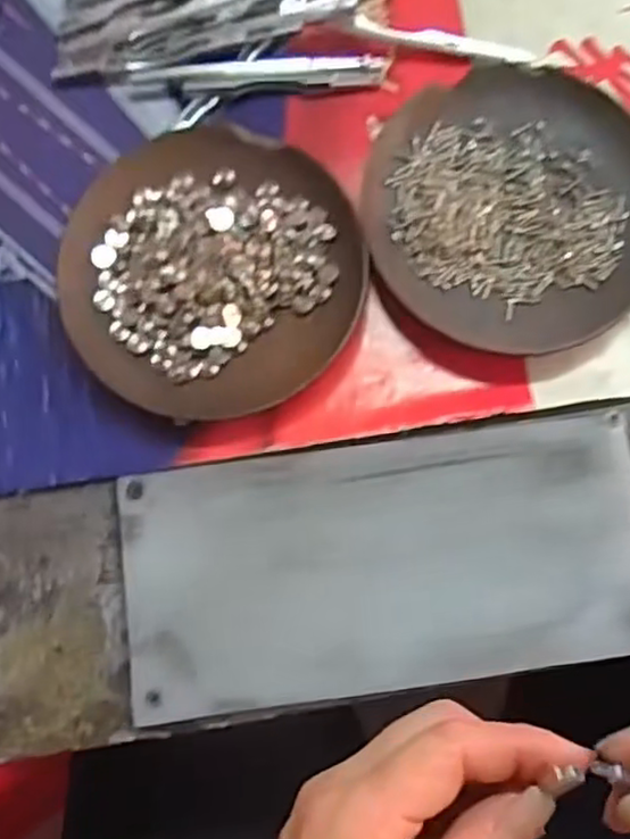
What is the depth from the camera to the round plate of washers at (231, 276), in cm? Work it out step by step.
Edge pixels: (55, 274), (368, 274)
Real size across the view ≈ 12.3 cm
Size in pixels = 368 − 55 = 313 px
Focal length ≈ 770 px
Depth = focal length × real size ÷ size in pixels = 770 × 12.3 ÷ 313 = 30.3 cm
